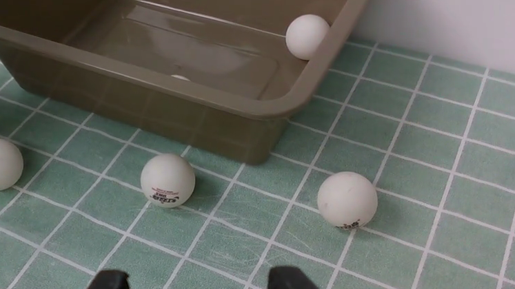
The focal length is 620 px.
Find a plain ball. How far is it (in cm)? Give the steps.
Location: (347, 193)
Opposite edges: (317, 200), (377, 200)
Apparent size = 377 - 317 = 60 px
Real size ≈ 4.0 cm
Distance = focal length * real size / apparent size = 620 * 4.0 / 60 = 41.3 cm
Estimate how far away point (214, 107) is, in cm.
43.7
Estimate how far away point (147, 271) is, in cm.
43.2
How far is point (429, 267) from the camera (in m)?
0.42
